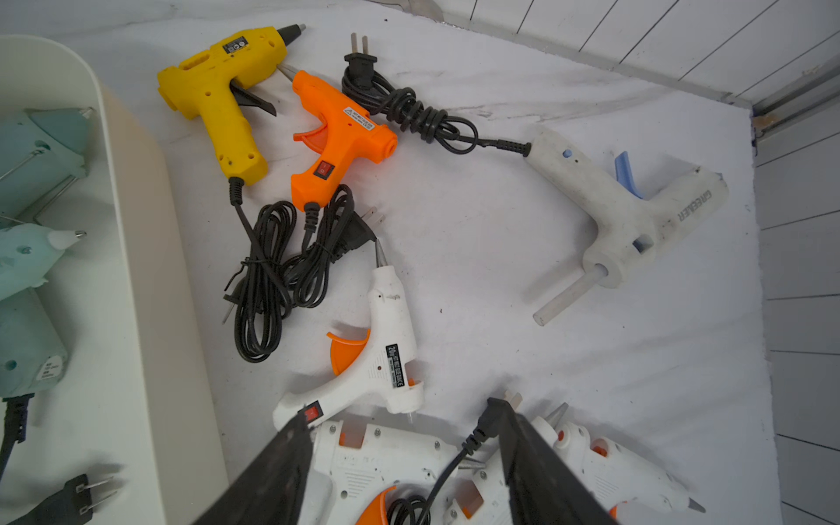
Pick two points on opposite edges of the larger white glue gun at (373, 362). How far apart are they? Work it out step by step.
Actual size ≈ 8.3 cm
Endpoints: (328, 335), (423, 392)
Size in pixels = √((423 - 328)² + (392 - 335)²) = 111 px
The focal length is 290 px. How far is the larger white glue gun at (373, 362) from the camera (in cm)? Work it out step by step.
Depth = focal length · actual size / size in pixels = 290 · 8.3 / 111 = 21.7 cm
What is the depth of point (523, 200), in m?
0.282
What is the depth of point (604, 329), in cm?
26.6
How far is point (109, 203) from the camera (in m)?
0.235
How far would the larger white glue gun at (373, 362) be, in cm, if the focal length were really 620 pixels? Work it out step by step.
Depth = focal length · actual size / size in pixels = 620 · 8.3 / 111 = 46.4 cm
